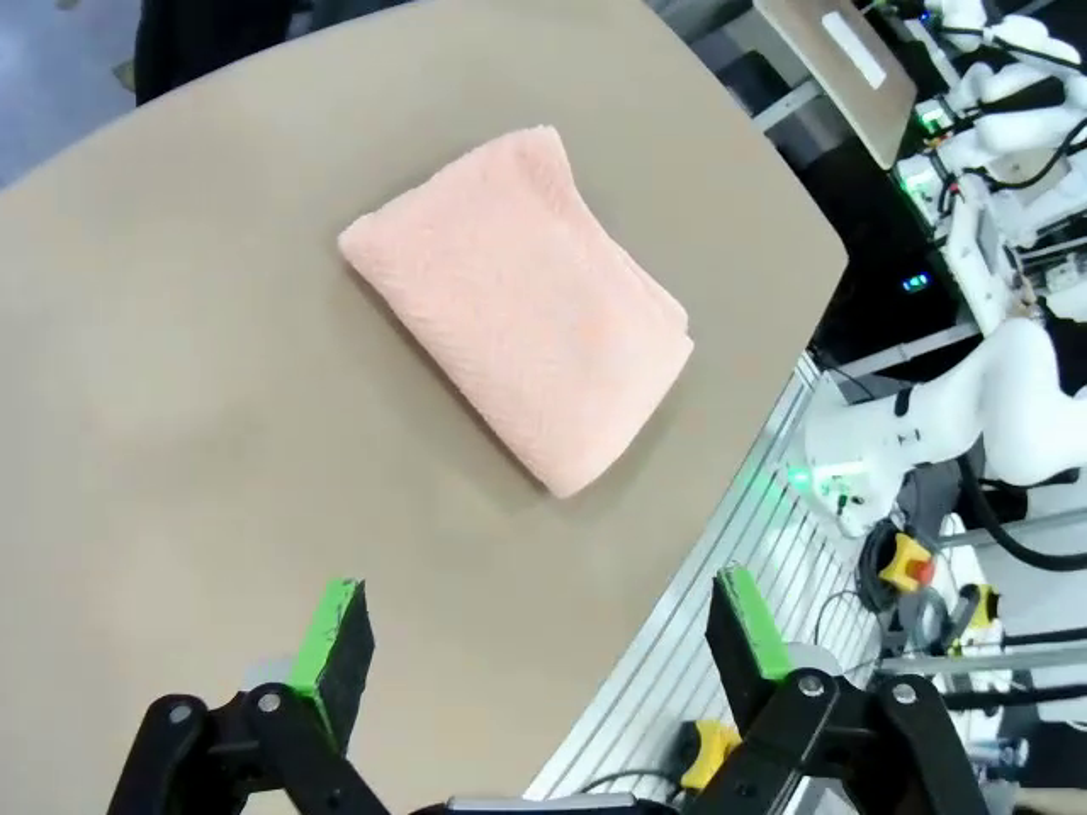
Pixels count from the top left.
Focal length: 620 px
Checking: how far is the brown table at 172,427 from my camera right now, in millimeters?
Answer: 346 mm
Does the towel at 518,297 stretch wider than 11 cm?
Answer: yep
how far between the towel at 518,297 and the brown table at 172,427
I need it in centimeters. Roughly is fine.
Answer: 26 cm
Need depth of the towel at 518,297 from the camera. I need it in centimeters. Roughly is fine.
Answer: 45 cm
